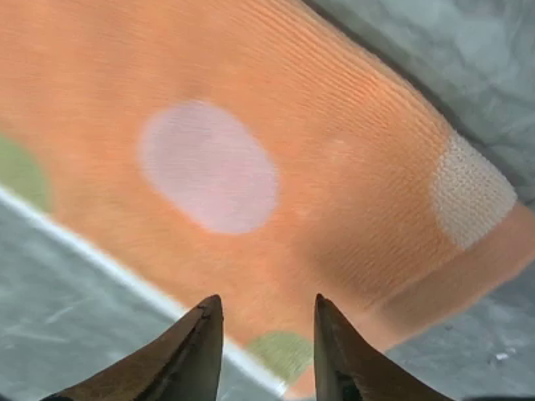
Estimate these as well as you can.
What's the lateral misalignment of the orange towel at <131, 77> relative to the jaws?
Left 3.9 centimeters
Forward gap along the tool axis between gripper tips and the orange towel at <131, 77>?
5.1 centimeters
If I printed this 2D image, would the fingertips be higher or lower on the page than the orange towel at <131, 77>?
Lower
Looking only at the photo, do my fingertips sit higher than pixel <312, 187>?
No
